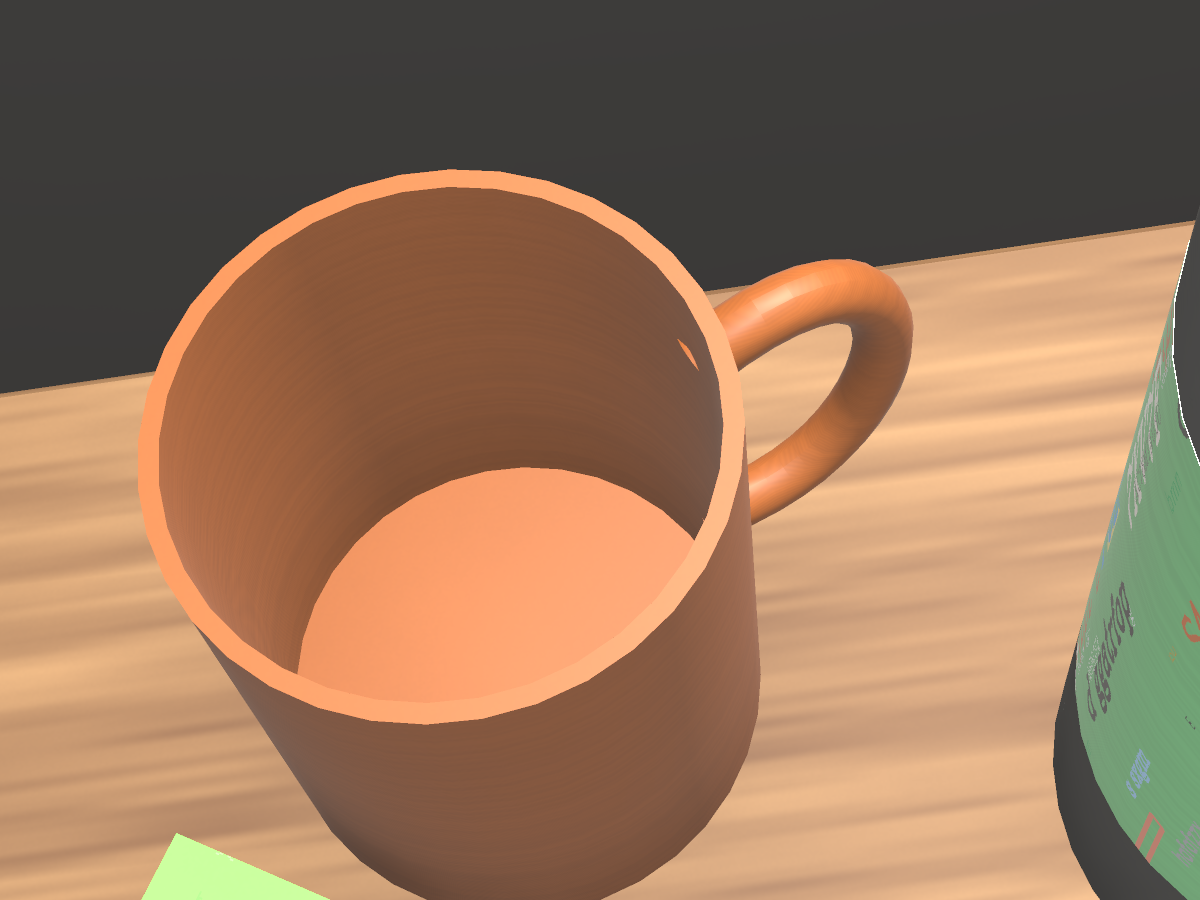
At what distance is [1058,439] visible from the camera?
17.39 inches

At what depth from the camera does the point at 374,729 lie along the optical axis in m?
0.323

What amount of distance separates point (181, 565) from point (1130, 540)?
0.422ft

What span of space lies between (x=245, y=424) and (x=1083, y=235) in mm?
578

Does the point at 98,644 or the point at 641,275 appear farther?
the point at 98,644

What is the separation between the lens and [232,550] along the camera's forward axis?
382mm

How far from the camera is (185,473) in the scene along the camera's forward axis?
354 millimetres

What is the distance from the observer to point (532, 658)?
428 mm

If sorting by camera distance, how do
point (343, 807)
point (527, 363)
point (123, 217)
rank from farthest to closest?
point (123, 217) > point (527, 363) > point (343, 807)

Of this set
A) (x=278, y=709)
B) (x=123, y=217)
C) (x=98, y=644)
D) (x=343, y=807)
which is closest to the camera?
(x=278, y=709)

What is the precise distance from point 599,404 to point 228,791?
0.316 ft

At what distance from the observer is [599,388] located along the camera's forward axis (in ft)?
1.326

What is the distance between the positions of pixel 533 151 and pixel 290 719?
485 mm

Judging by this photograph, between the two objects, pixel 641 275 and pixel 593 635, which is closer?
pixel 641 275

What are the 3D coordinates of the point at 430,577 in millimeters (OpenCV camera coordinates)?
(-31, 23, 436)

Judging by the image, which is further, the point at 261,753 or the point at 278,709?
the point at 261,753

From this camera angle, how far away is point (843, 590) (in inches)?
17.03

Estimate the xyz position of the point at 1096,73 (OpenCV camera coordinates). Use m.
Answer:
(0.165, -0.125, 0.798)

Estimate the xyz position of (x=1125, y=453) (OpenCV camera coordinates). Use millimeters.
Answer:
(96, 1, 439)

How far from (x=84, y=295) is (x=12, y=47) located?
0.150m

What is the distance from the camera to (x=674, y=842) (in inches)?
16.04

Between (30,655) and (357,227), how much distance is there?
128mm

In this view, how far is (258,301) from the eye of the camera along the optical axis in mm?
358
